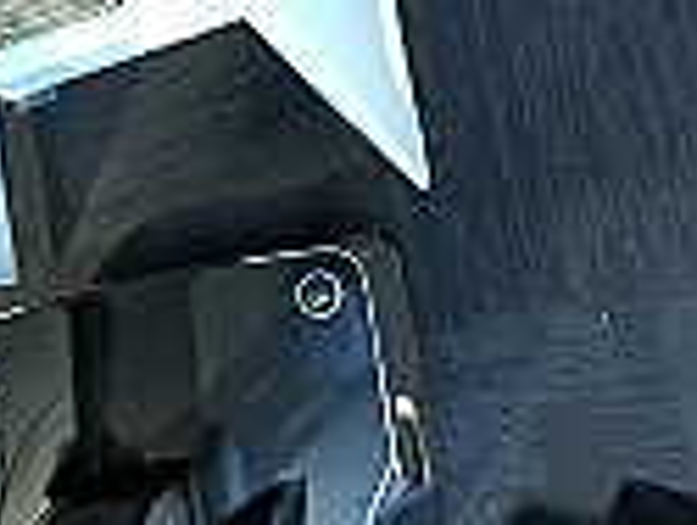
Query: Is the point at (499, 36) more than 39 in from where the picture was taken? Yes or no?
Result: no
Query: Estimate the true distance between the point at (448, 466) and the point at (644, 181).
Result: 21.6 in
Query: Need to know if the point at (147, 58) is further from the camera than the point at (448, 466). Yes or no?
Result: yes
